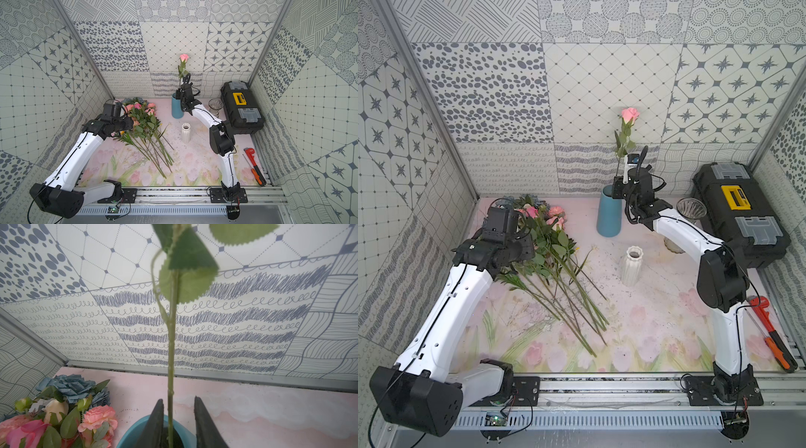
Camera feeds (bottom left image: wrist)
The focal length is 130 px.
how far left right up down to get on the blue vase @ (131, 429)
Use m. 0.043 m to the left, 0.038 m down.
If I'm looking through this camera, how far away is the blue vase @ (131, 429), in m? Roughly 0.115 m.
